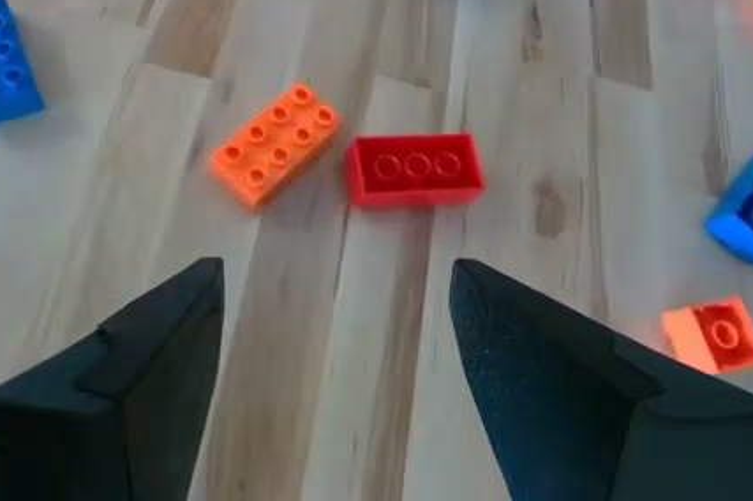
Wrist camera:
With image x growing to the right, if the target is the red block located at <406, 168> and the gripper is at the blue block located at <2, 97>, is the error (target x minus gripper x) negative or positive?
Positive
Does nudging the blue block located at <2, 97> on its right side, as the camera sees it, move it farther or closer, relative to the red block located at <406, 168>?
Farther
